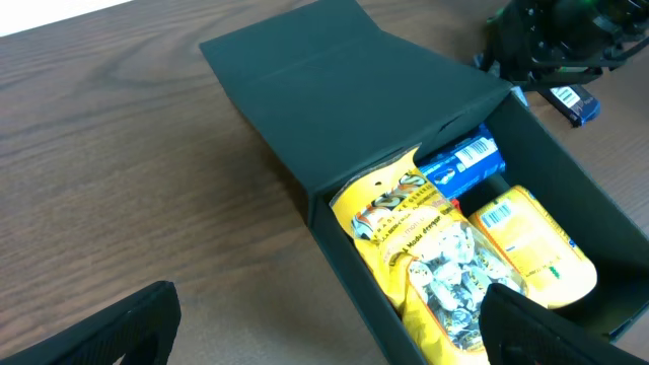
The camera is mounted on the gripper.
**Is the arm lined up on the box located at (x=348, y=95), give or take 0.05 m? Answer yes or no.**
Yes.

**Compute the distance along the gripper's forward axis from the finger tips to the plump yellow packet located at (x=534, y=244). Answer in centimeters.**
14 cm.

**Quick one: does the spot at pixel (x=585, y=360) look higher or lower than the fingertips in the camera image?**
Lower.

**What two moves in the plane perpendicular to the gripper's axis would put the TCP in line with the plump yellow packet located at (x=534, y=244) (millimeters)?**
162 mm right, 83 mm down.

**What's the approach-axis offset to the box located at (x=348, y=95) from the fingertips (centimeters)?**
23 cm.

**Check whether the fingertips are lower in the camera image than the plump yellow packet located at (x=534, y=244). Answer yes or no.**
Yes.

